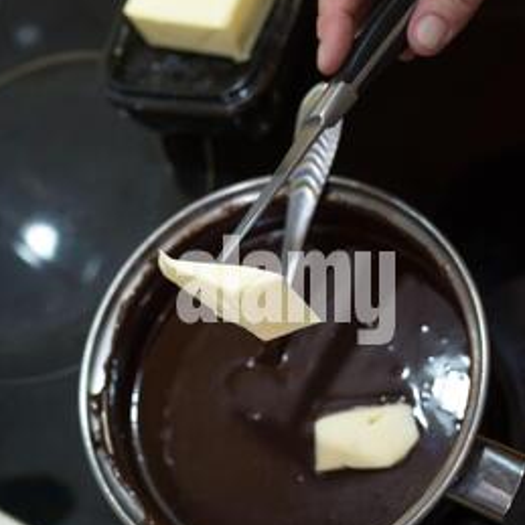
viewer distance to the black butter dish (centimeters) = 66.3
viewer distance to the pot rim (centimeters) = 61.4
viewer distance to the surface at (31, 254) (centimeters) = 69.6
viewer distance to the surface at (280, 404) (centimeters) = 60.6
